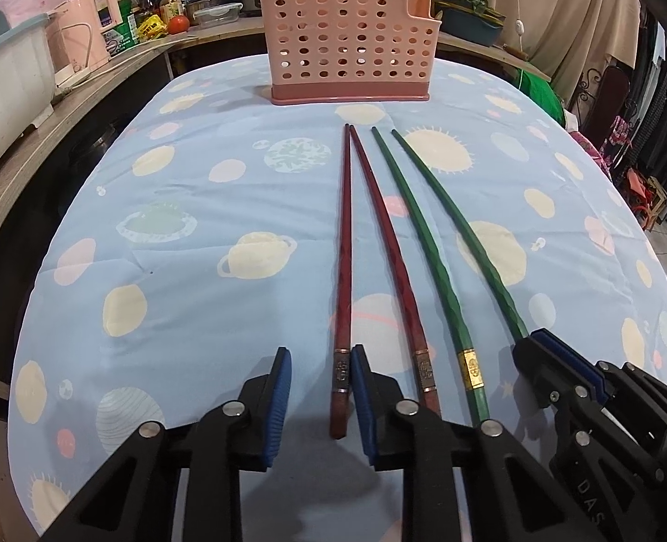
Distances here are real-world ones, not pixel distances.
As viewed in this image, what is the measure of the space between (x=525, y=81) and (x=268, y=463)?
1181 mm

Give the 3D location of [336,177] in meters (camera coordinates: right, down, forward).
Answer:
(0.002, -0.066, 0.192)

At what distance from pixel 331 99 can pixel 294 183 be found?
14.6 cm

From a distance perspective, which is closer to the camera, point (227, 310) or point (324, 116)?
point (227, 310)

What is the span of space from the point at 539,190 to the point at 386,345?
0.679ft

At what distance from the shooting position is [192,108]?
271 millimetres

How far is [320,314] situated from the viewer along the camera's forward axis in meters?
0.137

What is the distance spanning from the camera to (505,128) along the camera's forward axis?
260mm

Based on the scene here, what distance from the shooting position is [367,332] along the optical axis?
13.3 cm

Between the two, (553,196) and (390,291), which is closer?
(390,291)

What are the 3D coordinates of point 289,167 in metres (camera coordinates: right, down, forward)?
(-0.032, -0.076, 0.198)

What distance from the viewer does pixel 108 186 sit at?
0.194 m

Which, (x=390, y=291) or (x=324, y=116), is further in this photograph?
(x=324, y=116)

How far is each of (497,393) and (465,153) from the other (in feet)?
0.648

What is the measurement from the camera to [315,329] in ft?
0.436

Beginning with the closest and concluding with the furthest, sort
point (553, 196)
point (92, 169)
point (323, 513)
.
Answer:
1. point (323, 513)
2. point (553, 196)
3. point (92, 169)

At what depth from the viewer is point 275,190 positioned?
0.603ft

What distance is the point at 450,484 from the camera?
0.151 feet

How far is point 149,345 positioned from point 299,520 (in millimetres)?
114

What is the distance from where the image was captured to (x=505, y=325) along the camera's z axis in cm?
13.5

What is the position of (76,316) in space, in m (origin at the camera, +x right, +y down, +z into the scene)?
(-0.168, 0.028, 0.127)

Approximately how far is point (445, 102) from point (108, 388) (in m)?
0.410

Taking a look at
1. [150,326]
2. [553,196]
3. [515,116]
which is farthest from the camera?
[515,116]
